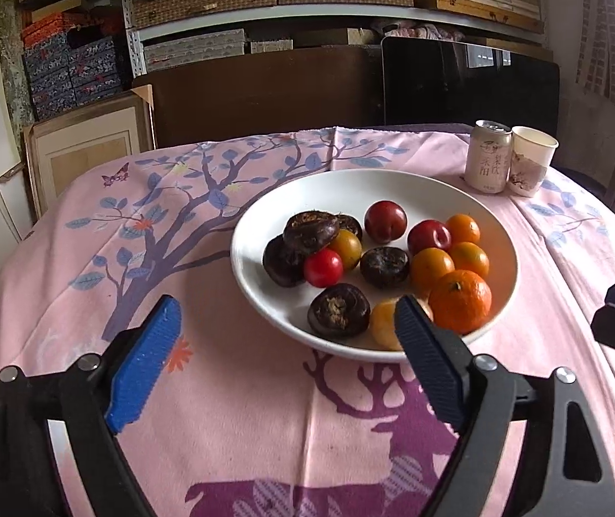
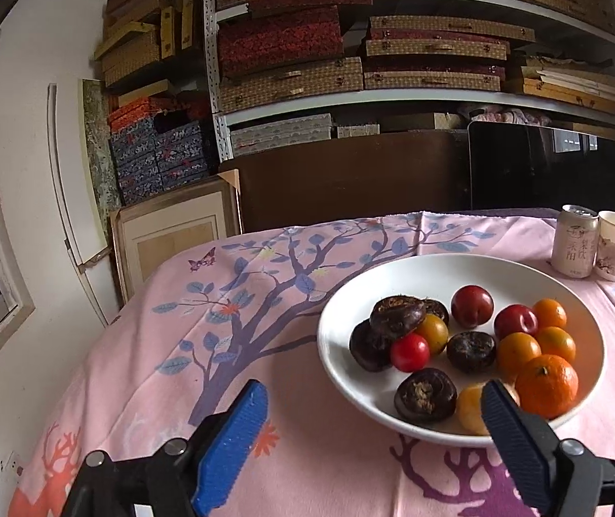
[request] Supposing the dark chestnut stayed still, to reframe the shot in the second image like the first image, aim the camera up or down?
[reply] down
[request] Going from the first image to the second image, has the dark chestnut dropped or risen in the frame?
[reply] dropped
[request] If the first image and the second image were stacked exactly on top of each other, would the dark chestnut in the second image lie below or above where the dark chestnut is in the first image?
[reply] below
